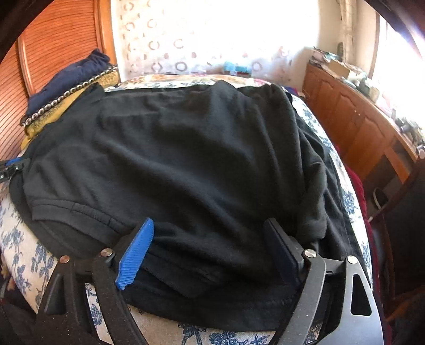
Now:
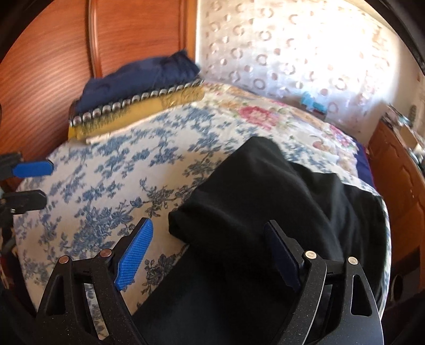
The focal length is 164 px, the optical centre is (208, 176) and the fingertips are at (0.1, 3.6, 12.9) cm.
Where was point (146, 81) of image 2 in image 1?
[72, 77]
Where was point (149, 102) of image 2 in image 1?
[77, 92]
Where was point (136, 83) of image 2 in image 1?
[65, 80]
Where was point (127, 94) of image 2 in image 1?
[60, 92]
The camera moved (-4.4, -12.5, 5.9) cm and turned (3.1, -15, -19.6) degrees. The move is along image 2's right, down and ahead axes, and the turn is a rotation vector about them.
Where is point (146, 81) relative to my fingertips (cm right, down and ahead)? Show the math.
In image 1: (72, 77)
Lens distortion: too large to triangulate
Depth by eye ≈ 24.5 cm
Right of the camera ≈ -11.2 cm
Down from the camera ≈ -17.2 cm
Offset = (right, down, depth) − fingertips = (-11.2, -17.2, 24.5) − (0.1, 3.6, 12.9) = (-11.3, -20.8, 11.6) cm
If I closed now, would that point be between the fingertips? no
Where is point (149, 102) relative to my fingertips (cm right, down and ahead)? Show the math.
In image 1: (77, 92)
Lens distortion: too large to triangulate
Depth by eye ≈ 27.8 cm
Right of the camera ≈ -11.3 cm
Down from the camera ≈ -14.3 cm
Offset = (right, down, depth) − fingertips = (-11.3, -14.3, 27.8) − (0.1, 3.6, 12.9) = (-11.4, -17.9, 14.9) cm
If I closed now, would that point be between the fingertips? no
